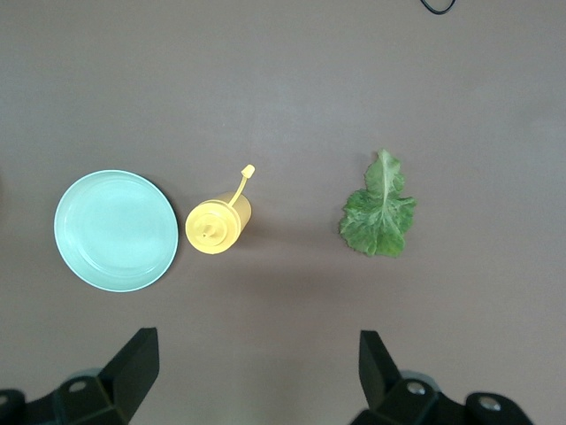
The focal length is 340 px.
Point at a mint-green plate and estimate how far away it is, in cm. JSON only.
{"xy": [116, 231], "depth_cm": 56.2}
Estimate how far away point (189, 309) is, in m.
0.588
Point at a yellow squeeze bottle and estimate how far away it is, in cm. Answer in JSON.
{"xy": [217, 225], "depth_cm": 39.5}
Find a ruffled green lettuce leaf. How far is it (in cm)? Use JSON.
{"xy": [379, 208], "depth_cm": 54.6}
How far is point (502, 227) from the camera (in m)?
0.569
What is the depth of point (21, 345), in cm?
59.7
